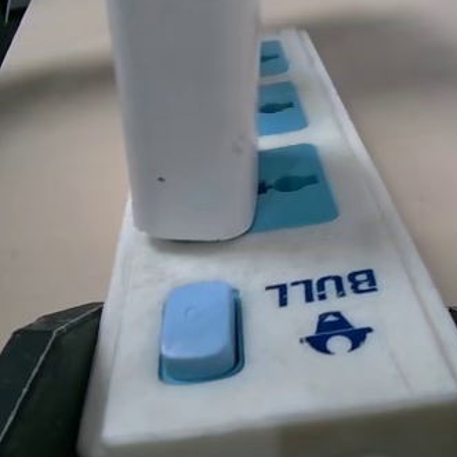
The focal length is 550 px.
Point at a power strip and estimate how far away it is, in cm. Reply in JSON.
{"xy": [351, 391], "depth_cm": 7.3}
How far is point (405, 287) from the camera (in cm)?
8.7
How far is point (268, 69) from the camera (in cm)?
16.9
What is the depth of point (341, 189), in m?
0.111
